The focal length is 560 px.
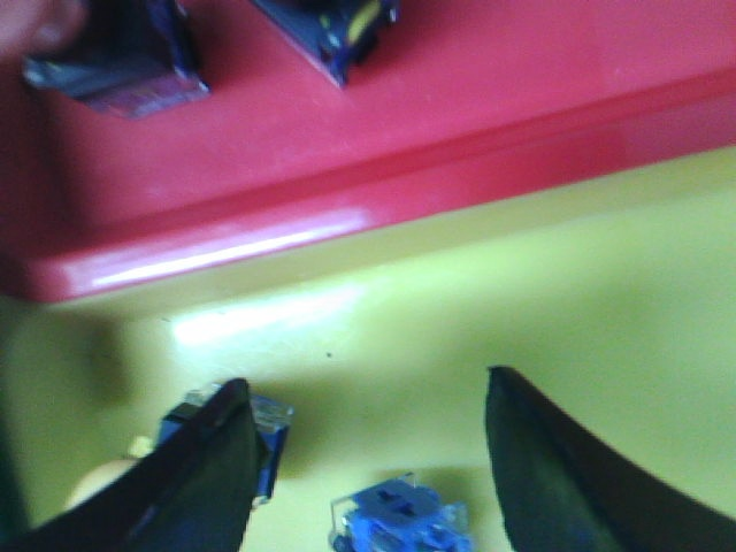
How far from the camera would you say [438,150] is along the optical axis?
0.18 m

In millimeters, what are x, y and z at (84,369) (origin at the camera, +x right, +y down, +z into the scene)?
(-103, 39, 210)

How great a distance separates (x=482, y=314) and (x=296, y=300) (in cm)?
6.5

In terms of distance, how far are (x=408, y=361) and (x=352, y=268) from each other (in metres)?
0.04

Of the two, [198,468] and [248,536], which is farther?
[248,536]

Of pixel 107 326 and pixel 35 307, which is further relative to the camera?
pixel 107 326

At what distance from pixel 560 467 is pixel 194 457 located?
0.170 ft

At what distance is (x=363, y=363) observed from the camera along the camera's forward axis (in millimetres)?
200

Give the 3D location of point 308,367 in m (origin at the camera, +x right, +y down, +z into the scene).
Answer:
(-0.020, 0.037, 0.202)

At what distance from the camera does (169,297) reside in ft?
0.63

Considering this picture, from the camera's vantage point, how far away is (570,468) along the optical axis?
0.08 meters

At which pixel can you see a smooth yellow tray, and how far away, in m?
[551, 277], 0.190 m

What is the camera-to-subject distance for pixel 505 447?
0.10m

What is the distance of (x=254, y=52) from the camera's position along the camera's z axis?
0.20 m

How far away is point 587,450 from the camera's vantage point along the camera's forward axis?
0.08 m

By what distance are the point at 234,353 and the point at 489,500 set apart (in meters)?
0.10

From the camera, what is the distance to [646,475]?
74 mm

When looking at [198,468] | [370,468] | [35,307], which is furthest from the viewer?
[370,468]

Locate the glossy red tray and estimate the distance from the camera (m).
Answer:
(345, 219), 0.167 m
